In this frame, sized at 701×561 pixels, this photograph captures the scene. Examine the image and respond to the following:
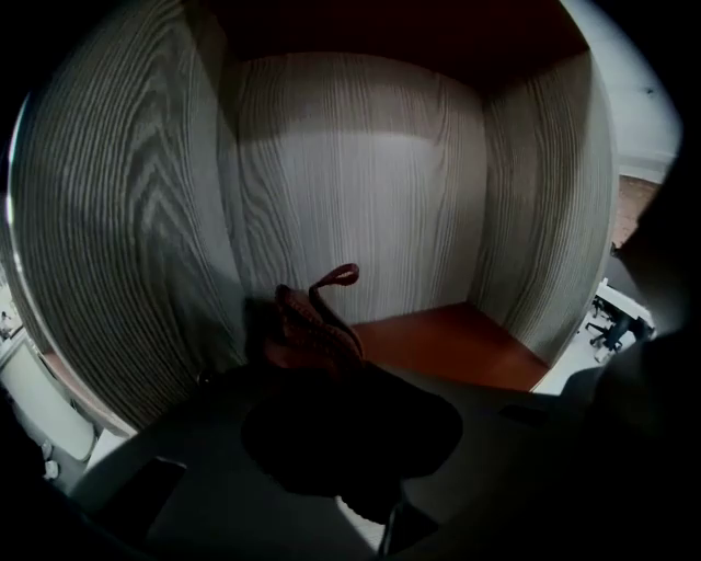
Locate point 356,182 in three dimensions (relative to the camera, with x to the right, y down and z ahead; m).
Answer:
(0.005, -0.086, 0.133)

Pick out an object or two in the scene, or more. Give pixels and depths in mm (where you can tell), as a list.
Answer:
- red-brown panel (449, 345)
- grey wood wall (351, 176): 130 mm
- reddish-brown cloth (309, 327)

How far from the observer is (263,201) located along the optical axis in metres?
0.123

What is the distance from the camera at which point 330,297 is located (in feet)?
0.556

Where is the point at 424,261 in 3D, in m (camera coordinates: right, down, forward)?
(0.082, -0.021, 0.176)

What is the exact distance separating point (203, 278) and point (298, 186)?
0.102 metres

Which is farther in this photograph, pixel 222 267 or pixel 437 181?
pixel 437 181

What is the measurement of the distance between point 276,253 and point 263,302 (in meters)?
0.053

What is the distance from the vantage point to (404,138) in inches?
4.82

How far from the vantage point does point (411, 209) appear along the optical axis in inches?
5.95

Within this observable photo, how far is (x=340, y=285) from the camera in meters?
0.167

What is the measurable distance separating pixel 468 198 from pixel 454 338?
0.157 m

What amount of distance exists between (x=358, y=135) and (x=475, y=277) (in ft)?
0.699

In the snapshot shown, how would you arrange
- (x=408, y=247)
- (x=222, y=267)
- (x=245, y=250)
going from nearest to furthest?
(x=222, y=267) → (x=245, y=250) → (x=408, y=247)

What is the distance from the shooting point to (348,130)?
0.372 ft

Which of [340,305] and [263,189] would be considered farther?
[340,305]

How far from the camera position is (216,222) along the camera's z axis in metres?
0.104

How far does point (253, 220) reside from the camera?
5.01 inches
